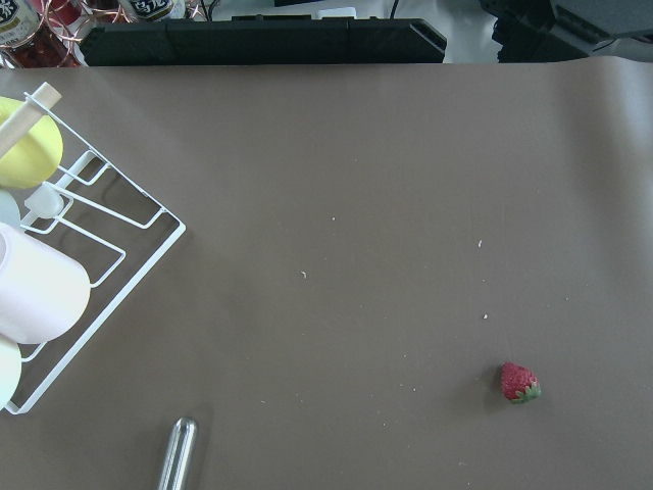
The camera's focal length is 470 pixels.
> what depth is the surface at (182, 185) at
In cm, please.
48.9 cm
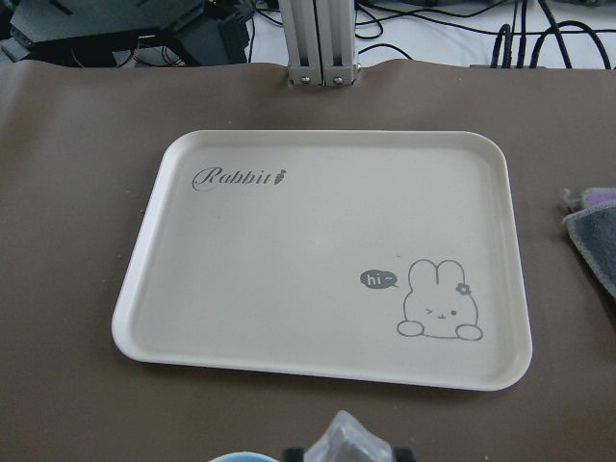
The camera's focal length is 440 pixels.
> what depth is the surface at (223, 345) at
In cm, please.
33.8 cm
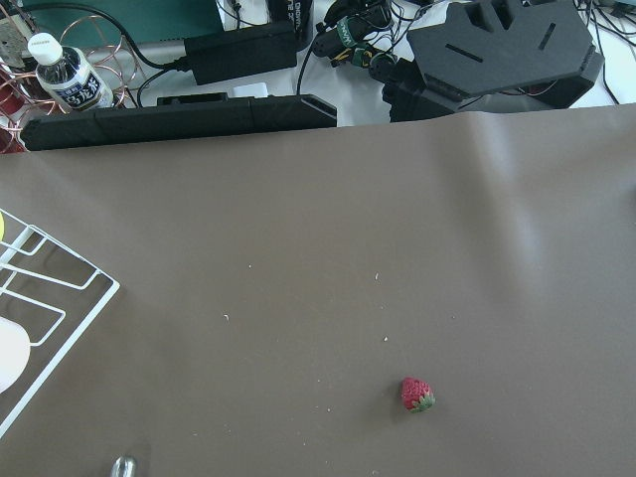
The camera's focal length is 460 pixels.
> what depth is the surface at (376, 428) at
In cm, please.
47.9 cm
